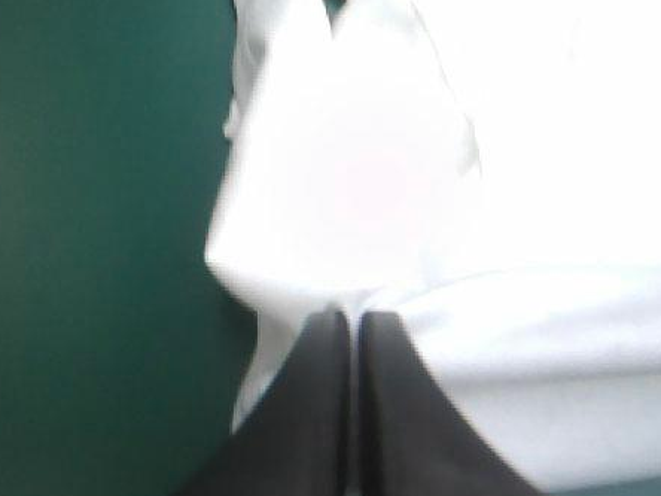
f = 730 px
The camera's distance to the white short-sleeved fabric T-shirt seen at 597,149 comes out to 24 cm.
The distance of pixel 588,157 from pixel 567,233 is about 3 cm.
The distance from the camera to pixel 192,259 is 25 cm.
